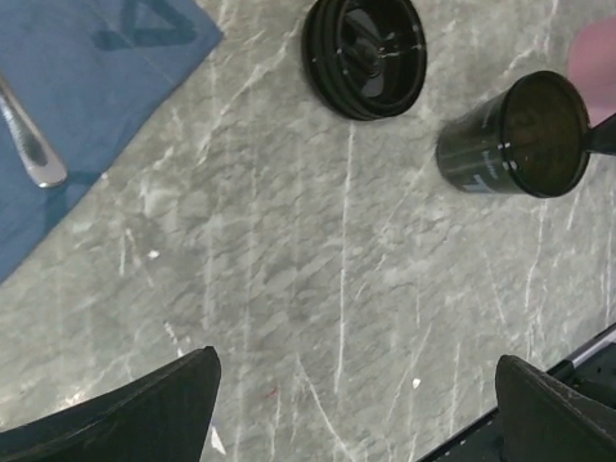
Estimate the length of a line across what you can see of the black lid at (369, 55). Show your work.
Physical size ≈ 9.0 cm
Opposite edges: (304, 55), (426, 55)
Apparent size = 426 − 304 = 122 px
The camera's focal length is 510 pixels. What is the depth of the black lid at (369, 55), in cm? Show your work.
Distance from the camera = focal length × physical size / apparent size = 510 × 9.0 / 122 = 37.6 cm
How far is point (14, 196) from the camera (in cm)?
27.8
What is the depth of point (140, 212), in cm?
31.7
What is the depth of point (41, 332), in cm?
29.6
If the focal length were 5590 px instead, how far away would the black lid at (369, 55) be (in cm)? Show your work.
Distance from the camera = focal length × physical size / apparent size = 5590 × 9.0 / 122 = 412.4 cm
